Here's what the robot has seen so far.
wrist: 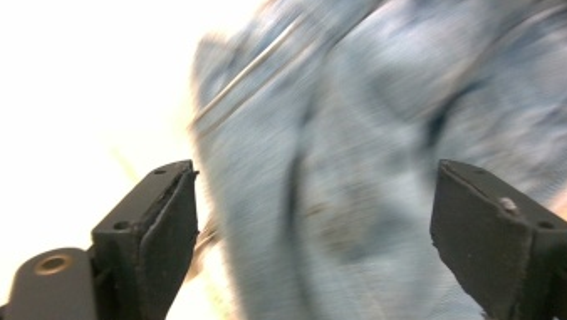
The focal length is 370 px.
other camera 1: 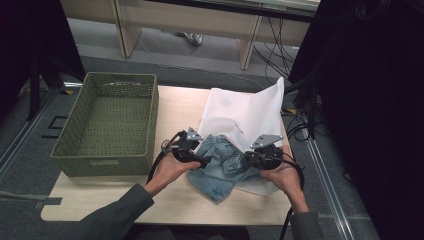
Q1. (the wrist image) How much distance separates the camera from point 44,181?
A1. The depth is 202mm.

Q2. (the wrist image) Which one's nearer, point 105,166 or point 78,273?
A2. Looks like point 78,273.

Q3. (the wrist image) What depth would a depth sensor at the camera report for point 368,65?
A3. The depth is 239mm.

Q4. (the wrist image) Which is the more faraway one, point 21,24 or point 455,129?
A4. Point 21,24.

